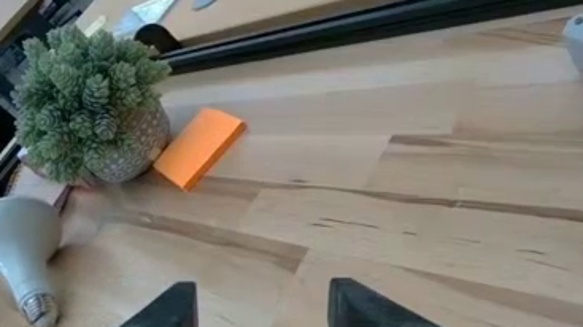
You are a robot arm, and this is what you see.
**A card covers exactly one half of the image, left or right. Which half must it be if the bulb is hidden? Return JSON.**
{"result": "left"}

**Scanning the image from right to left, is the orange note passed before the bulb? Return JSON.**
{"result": "yes"}

